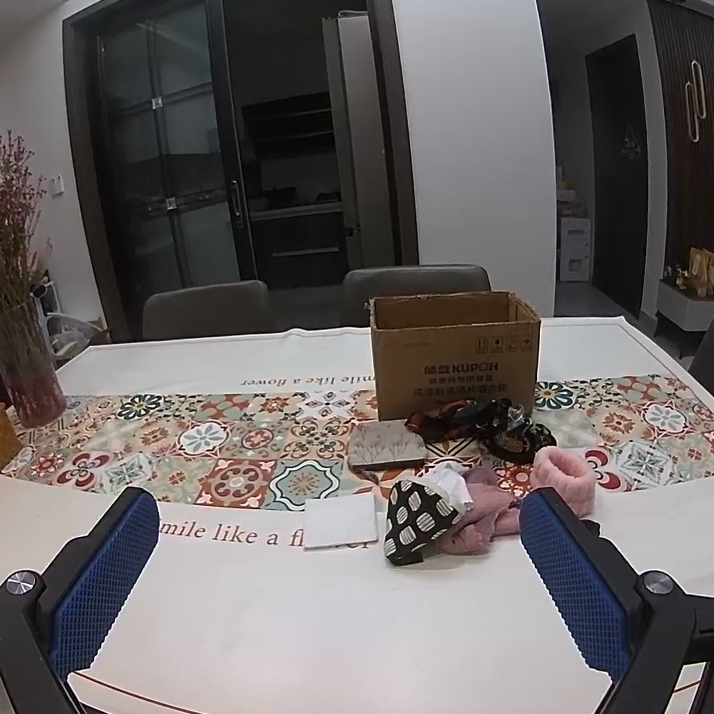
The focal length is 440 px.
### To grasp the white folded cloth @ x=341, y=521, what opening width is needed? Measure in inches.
Best guess: 3.2 inches.

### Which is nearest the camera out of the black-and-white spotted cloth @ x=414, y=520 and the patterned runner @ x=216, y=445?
The nearer one is the black-and-white spotted cloth.

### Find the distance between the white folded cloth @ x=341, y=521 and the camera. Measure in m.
Estimated at 0.466 meters.

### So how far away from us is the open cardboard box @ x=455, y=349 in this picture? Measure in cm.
About 56.1 centimeters.

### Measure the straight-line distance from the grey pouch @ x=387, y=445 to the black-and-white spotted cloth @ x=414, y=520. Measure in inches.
They're about 6.9 inches apart.

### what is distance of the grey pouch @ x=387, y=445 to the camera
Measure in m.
Estimated at 0.565 meters.

